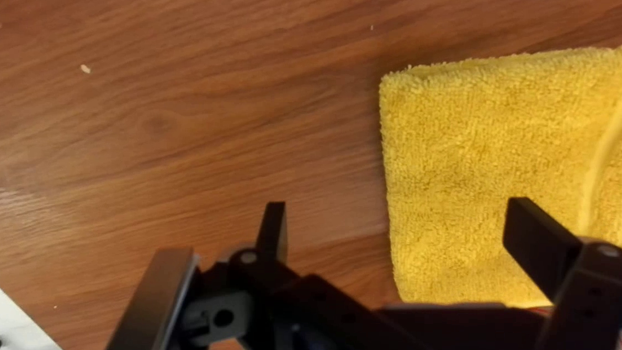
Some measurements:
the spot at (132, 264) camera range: 33.3 cm
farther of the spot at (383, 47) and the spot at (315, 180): the spot at (315, 180)
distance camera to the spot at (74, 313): 37.4 cm
